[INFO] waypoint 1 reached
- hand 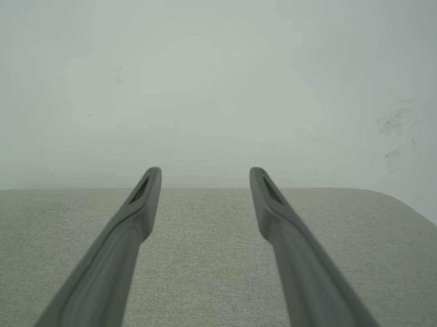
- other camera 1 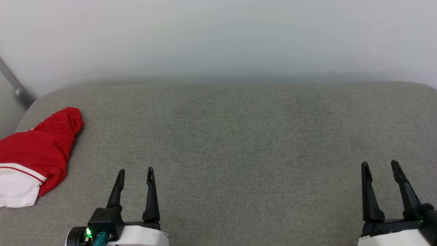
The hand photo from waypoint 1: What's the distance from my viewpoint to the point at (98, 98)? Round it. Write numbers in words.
sixty centimetres

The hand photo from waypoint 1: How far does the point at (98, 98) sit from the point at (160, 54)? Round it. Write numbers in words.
twenty-two centimetres

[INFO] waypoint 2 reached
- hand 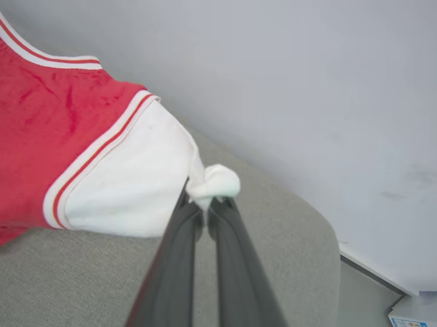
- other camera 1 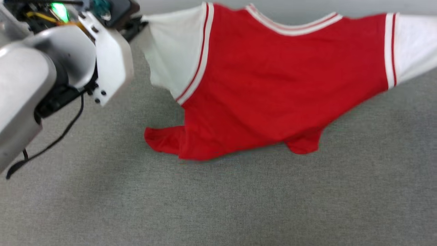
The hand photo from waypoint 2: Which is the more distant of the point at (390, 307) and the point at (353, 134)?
the point at (390, 307)

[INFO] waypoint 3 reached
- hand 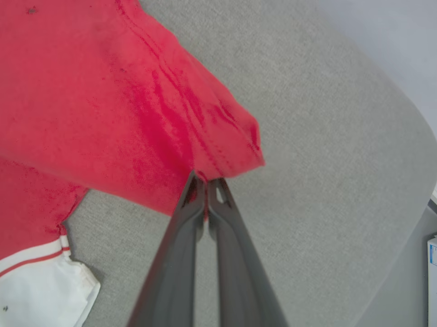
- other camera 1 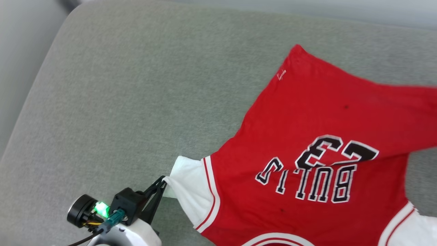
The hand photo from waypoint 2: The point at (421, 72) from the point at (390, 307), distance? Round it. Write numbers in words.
seventy-three centimetres

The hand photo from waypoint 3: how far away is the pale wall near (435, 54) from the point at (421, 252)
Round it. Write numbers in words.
sixty-five centimetres

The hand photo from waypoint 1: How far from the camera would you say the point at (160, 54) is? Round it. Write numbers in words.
fifty-six centimetres

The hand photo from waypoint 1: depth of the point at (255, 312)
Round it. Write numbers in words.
twenty-four centimetres

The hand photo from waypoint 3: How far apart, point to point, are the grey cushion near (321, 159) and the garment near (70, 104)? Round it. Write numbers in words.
twenty-six centimetres

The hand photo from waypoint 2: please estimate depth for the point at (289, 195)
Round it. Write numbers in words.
forty-one centimetres

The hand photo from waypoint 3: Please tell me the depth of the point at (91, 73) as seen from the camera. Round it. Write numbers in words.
nineteen centimetres

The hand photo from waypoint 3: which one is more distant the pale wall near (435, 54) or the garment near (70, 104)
the pale wall

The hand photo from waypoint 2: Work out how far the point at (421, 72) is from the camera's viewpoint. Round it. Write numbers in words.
thirty-four centimetres

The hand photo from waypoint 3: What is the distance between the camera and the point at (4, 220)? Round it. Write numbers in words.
eighteen centimetres

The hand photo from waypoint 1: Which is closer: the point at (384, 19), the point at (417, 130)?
the point at (384, 19)

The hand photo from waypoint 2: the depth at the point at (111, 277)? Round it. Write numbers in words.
twenty-five centimetres

